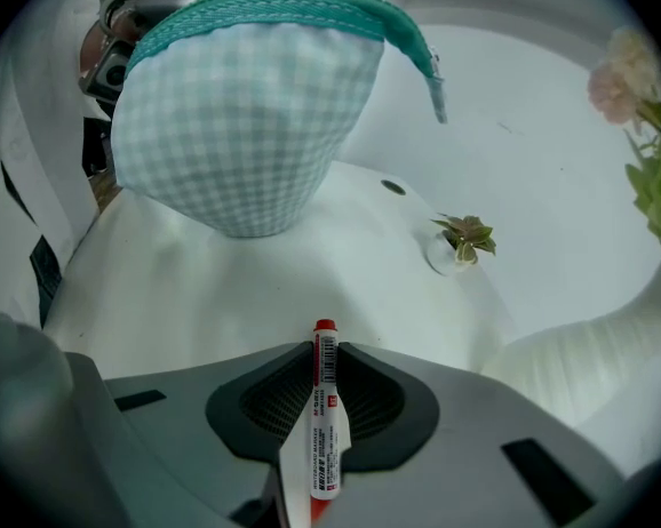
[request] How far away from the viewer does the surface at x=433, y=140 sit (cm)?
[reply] 40.6 cm, roughly.
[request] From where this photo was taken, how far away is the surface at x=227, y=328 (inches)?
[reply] 4.2 in from the camera.
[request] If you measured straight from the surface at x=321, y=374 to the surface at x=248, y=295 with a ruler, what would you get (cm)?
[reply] Somewhere around 7.9 cm.
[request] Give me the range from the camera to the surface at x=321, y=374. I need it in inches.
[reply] Its depth is about 4.0 in.
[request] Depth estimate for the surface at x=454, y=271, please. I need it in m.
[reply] 0.195 m or so.
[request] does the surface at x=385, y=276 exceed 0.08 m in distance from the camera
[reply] Yes
